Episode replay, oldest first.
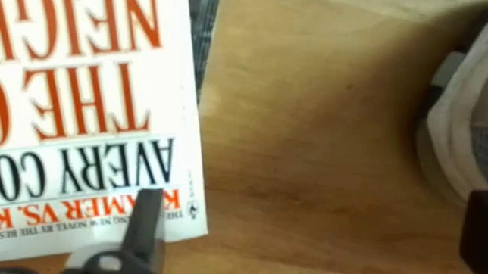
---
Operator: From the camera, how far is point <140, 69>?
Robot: 6.4 inches
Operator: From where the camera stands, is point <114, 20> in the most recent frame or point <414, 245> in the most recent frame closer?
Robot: point <114, 20> in the most recent frame
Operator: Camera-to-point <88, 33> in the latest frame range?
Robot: 6.2 inches
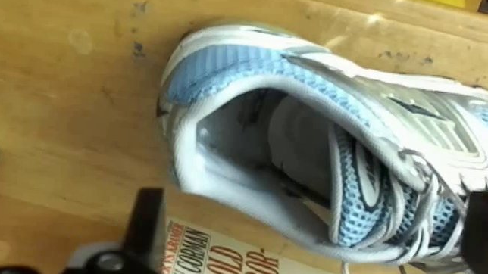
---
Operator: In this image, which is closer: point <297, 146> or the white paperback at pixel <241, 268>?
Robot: point <297, 146>
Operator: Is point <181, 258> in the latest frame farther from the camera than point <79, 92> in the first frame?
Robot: yes
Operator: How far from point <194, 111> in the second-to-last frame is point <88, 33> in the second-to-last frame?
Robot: 1.5 inches
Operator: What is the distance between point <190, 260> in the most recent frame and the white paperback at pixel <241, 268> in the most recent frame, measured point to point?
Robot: 1.3 inches
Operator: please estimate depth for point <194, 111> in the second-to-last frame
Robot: 6.7 inches
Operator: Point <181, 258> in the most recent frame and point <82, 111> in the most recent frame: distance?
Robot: 4.5 inches
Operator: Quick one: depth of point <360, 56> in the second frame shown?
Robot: 13.1 inches
